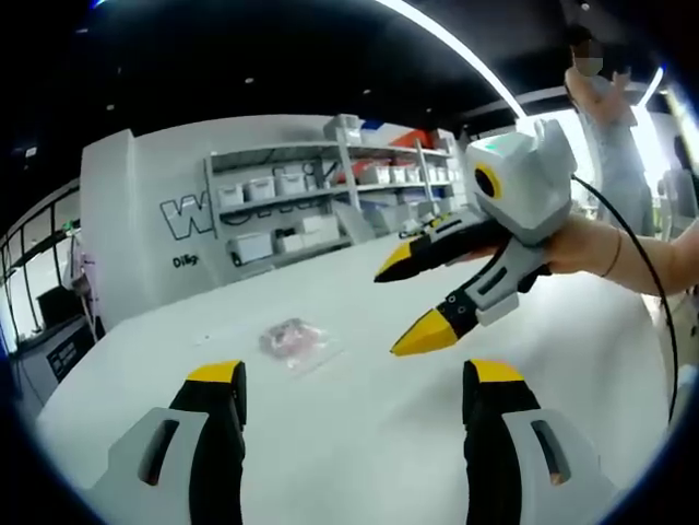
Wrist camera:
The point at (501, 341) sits 20.5 cm from the camera.
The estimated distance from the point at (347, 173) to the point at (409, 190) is 149.6 cm.
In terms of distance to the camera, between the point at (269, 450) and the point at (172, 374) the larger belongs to the point at (172, 374).
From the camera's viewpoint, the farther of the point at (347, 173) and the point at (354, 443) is the point at (347, 173).
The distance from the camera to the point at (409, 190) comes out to 368.9 cm.
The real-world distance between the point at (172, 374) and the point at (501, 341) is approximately 44.9 cm.
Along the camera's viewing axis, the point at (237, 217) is 252.0 cm out.
